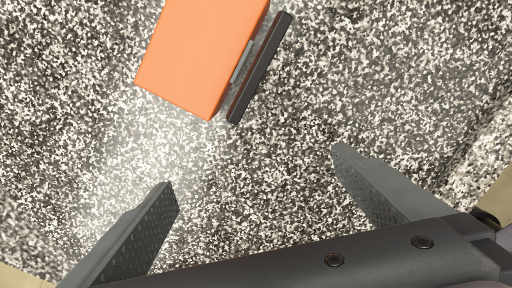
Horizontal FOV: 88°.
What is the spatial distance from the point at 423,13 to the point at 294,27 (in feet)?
0.623

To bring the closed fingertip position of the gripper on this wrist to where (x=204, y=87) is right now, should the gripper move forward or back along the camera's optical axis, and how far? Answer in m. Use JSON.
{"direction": "forward", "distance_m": 0.164}

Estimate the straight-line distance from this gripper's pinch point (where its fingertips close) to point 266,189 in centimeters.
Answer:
28.9

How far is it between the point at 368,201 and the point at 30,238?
0.619m

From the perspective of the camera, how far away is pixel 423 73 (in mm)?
415

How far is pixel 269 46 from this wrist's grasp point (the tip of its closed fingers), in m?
0.179

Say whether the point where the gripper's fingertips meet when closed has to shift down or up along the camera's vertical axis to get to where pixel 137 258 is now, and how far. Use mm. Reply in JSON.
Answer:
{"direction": "down", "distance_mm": 29}

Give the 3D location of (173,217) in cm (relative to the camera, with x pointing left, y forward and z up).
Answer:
(5.4, 17.4, -4.8)

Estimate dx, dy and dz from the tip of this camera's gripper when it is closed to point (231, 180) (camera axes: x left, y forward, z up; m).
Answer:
(0.041, 0.280, -0.039)

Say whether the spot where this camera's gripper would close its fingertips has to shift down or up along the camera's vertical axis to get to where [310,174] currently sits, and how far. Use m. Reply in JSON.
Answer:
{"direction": "down", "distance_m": 0.028}

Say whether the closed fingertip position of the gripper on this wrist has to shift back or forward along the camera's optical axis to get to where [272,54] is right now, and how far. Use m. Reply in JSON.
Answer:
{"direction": "forward", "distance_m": 0.122}

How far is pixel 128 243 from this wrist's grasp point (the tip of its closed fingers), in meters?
0.087

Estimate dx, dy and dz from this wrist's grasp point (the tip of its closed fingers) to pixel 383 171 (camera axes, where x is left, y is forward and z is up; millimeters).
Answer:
(-61, -61, 11)

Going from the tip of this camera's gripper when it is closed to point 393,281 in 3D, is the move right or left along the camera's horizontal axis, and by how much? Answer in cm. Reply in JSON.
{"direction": "right", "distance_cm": 3.0}

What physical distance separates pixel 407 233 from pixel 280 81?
1.228ft

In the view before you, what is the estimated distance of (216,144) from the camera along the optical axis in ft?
1.469

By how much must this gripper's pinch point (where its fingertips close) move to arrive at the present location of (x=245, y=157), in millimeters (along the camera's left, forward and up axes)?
(16, 269, 1)

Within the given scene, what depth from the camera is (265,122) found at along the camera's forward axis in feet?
1.435

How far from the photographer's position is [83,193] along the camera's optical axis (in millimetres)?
473

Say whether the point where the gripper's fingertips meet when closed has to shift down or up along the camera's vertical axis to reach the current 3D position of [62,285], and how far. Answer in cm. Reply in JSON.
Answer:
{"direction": "down", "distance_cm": 2.7}
